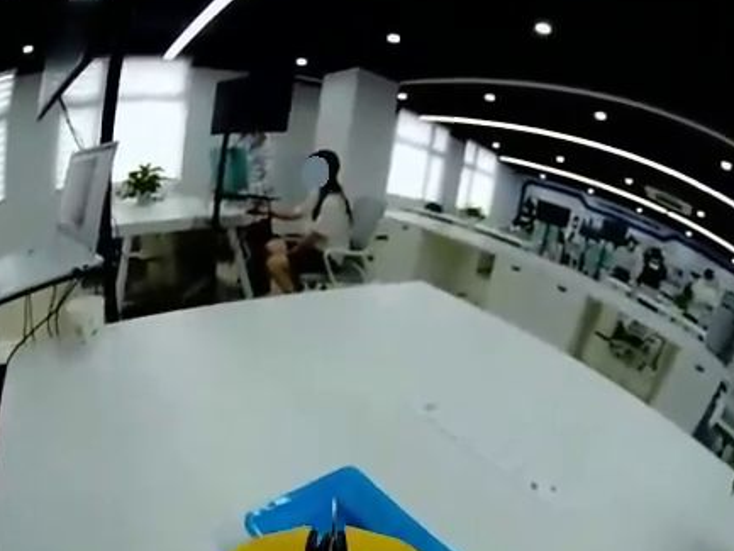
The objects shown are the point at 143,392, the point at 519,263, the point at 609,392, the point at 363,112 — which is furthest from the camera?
the point at 363,112

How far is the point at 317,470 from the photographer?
34.5 cm

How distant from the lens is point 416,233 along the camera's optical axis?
3203mm

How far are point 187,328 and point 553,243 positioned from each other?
570.4 centimetres

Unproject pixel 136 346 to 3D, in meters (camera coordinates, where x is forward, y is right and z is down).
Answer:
(0.505, -0.386, 0.104)

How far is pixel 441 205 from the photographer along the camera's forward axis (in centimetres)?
627.0

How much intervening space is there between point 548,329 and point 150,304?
109.36 inches

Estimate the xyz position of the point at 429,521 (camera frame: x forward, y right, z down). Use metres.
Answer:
(0.302, 0.073, 0.247)

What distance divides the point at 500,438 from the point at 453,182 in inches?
254.97

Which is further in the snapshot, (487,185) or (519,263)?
(487,185)

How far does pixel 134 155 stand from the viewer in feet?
11.119

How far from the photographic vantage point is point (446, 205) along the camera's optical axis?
634.0 cm

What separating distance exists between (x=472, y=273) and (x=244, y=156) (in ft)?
9.449

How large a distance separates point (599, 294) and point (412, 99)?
4221 mm

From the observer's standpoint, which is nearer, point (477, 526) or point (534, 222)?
point (477, 526)

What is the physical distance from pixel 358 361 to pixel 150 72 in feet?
14.559

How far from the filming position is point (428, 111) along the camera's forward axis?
5.458 m

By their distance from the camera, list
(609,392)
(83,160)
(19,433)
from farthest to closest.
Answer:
(609,392) > (83,160) > (19,433)

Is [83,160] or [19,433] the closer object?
[19,433]

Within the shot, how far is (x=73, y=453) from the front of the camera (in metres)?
0.262

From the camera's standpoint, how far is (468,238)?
10.467ft

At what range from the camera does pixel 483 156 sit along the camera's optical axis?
20.492ft

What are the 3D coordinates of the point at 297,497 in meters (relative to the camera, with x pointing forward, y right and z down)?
(0.256, -0.056, 0.186)
